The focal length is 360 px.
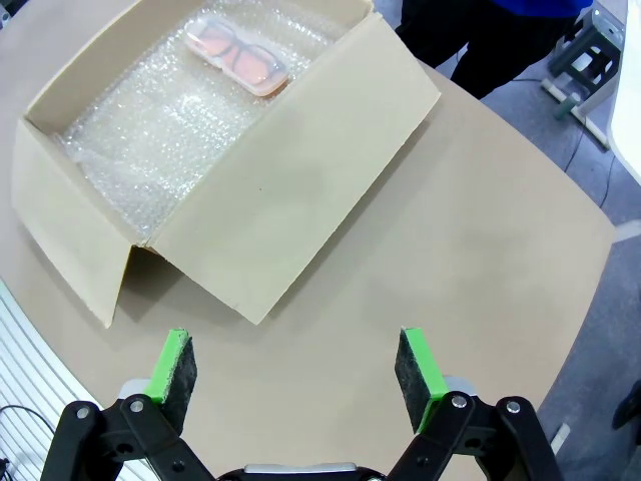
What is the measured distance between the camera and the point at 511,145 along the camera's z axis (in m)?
0.425

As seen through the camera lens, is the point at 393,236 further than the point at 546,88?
No

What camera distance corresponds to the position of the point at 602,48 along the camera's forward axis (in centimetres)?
107.9

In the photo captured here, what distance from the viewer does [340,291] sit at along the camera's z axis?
384 mm

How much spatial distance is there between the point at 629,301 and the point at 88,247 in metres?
1.890

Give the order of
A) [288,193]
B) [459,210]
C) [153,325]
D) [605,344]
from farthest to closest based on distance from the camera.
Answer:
[605,344] → [459,210] → [153,325] → [288,193]

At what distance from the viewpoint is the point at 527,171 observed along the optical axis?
16.49 inches

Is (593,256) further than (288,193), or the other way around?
(593,256)

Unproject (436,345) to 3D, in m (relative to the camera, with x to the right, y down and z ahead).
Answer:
(0.126, 0.107, 0.376)

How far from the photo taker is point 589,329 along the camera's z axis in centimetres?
119.5

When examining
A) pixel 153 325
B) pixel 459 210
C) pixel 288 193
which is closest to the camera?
pixel 288 193

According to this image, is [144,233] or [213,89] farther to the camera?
[213,89]

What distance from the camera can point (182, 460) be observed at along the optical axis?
0.069m

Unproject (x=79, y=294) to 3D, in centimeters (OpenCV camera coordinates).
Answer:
(-26.3, 5.1, 33.4)

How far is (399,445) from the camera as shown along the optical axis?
35.4cm

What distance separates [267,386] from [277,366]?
0.081 ft

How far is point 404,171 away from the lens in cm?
41.1

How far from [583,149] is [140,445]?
1.838m

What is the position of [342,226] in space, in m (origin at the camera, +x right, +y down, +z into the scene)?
(0.023, -0.022, 0.396)

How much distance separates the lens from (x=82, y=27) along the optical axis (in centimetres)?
44.6

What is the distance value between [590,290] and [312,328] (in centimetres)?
37.3

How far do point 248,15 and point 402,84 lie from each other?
248 mm

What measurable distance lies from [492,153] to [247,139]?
306mm
